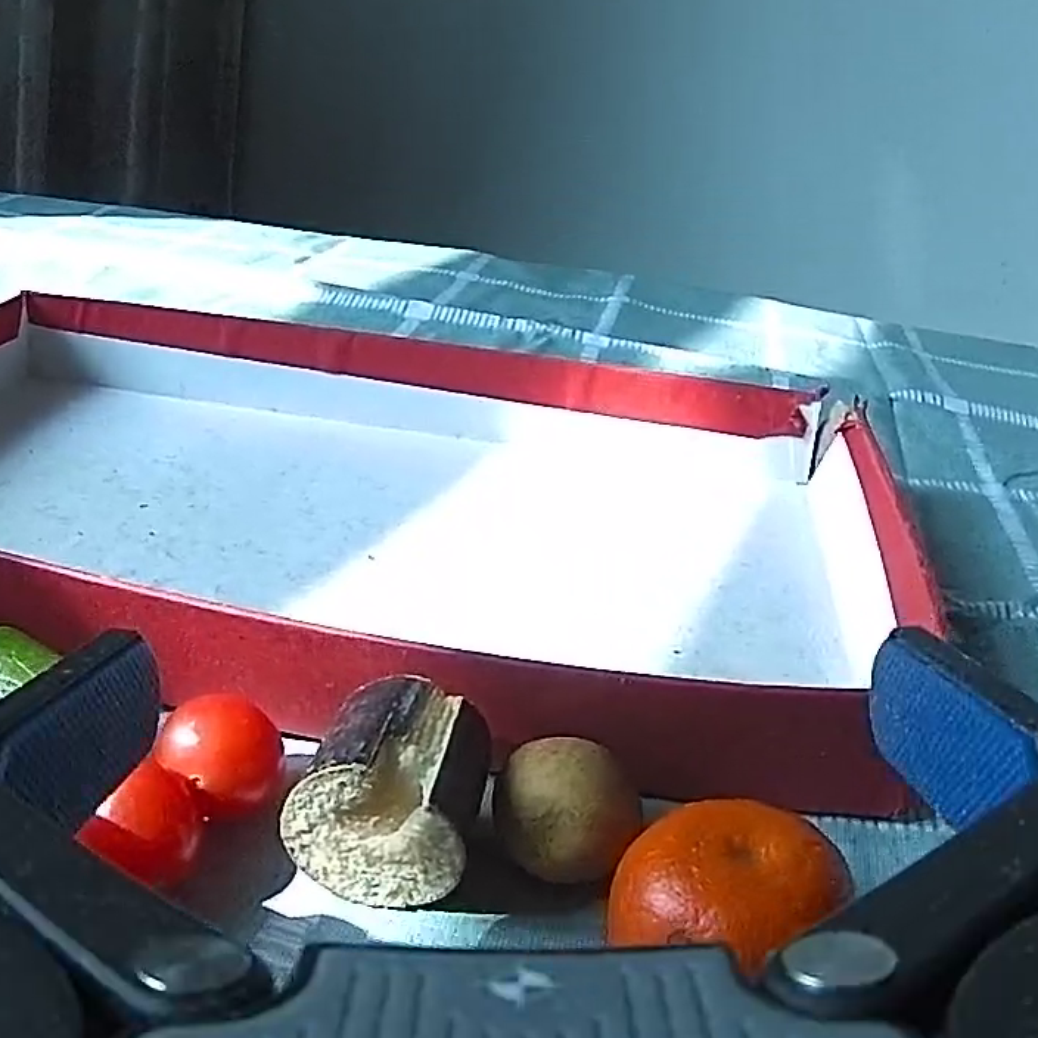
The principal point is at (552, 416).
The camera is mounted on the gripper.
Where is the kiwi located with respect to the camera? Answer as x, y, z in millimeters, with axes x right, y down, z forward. 8, 79, 195
